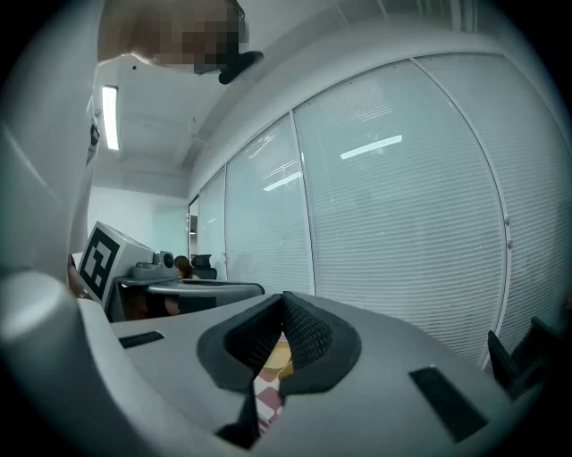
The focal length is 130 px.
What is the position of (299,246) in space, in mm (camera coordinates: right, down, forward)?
(91, 138, 871)

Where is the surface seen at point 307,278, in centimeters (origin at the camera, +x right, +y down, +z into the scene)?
(13.9, 33.1, 81.4)

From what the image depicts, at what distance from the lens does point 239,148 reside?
56.44 inches

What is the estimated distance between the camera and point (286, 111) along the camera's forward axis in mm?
1015

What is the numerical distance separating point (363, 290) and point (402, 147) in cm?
77.3

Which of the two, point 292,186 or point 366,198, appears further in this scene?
point 292,186

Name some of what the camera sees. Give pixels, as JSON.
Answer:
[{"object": "yellow container", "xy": [279, 359]}]

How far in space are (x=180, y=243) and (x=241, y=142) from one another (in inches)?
103.81

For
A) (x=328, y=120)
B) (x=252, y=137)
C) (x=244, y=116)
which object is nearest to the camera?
(x=328, y=120)

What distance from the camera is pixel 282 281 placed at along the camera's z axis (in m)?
0.937

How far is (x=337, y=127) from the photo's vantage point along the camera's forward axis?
0.741m

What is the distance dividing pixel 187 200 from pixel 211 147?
58.45 inches

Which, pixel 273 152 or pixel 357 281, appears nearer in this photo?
pixel 357 281

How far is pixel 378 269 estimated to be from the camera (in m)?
0.571

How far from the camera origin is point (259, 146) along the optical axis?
3.999 feet

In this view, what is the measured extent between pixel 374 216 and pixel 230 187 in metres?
1.473

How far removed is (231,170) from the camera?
1526mm

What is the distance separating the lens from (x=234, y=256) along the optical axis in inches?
52.74
